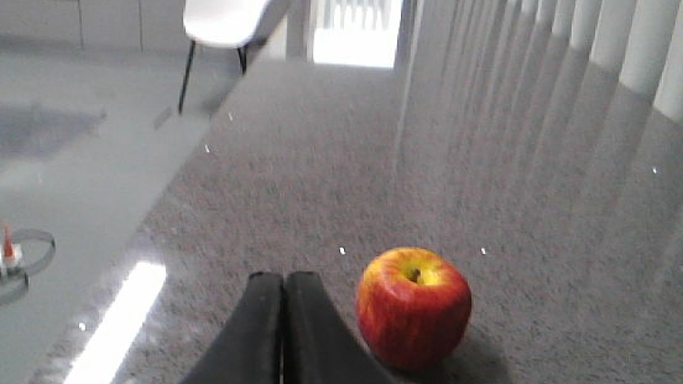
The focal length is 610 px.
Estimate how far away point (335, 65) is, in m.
1.070
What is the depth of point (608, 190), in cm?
66.4
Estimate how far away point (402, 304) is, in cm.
36.2
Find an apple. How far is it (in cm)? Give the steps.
Position in the image: (412, 297)
Edge pixels: (413, 248), (413, 370)
Apparent size = 370 − 248 = 122 px
Actual size ≈ 7.6 cm
Depth = focal length × actual size / apparent size = 610 × 7.6 / 122 = 38.0 cm
